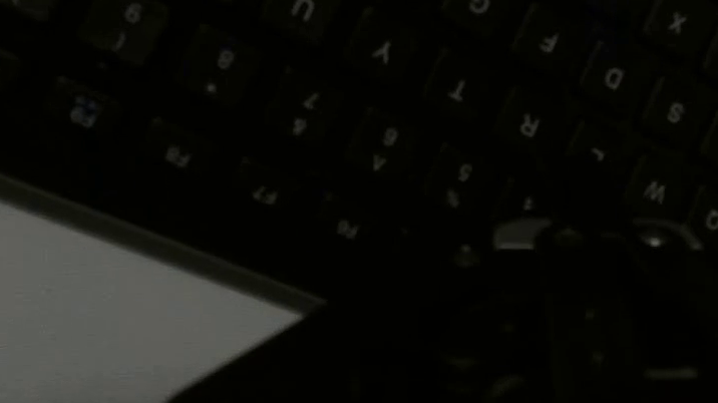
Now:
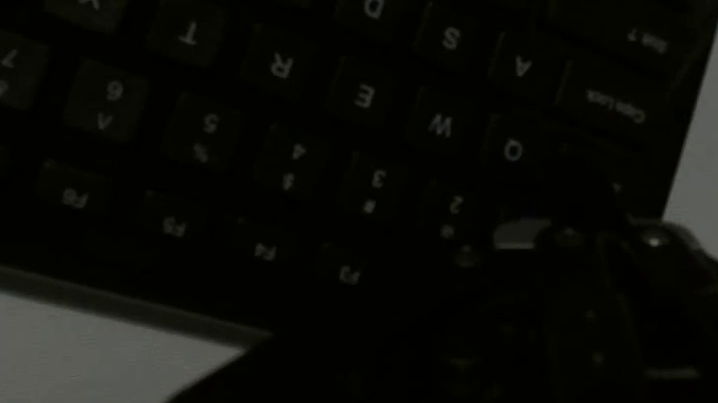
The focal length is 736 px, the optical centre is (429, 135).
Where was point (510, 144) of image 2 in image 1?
[711, 214]
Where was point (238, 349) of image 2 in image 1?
hidden
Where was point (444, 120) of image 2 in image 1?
[658, 187]
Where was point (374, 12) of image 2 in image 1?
[613, 83]
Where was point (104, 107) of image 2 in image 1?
[379, 149]
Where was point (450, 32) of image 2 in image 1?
[674, 107]
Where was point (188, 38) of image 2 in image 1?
[455, 94]
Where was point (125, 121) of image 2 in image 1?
[395, 163]
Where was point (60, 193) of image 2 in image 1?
[334, 222]
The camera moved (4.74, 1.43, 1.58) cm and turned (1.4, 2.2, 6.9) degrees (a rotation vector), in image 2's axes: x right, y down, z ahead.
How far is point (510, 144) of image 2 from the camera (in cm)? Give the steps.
Match in image 1: (711, 214)
Lens distortion: small
Corrected for the turn = (711, 214) rotated by (-1.4, -2.2, -6.9) degrees = (688, 199)
Shift in x = 688 − 510 = 178 px
Pixels from centre = 688 − 429 = 259 px
Depth = (focal length × move right − pixels from centre × move ahead) / shift = (736 × 4.74 − 259 × 1.58) / 178 = (3488.64 − 409.22) / 178 = 3079.42 / 178 = 17.3 cm
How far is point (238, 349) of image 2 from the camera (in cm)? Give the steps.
Match in image 1: hidden, so can't triangulate
Depth ≈ 17.8 cm
